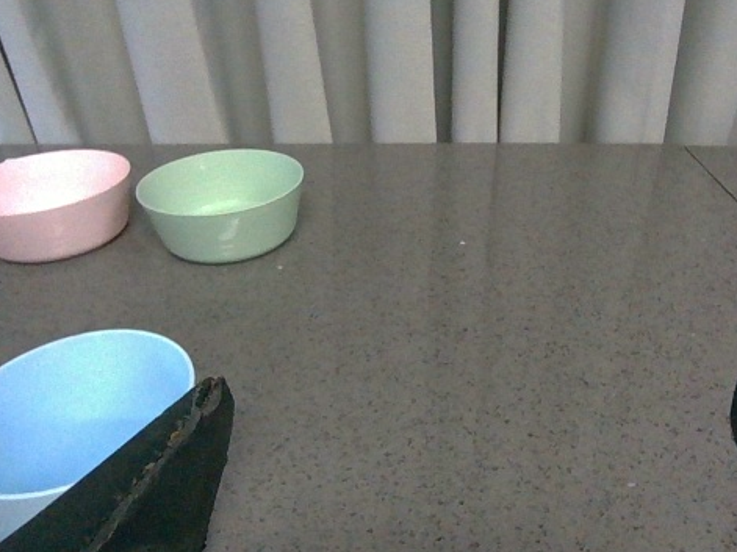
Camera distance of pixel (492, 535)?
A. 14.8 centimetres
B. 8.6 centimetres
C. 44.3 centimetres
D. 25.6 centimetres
D
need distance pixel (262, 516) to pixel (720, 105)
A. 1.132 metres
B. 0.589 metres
B
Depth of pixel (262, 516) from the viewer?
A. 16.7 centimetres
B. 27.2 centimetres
B
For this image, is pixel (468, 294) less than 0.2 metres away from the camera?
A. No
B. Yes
A
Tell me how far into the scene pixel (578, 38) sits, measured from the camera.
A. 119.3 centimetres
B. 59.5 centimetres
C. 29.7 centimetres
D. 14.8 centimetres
B
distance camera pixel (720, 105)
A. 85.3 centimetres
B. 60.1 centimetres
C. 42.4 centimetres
B
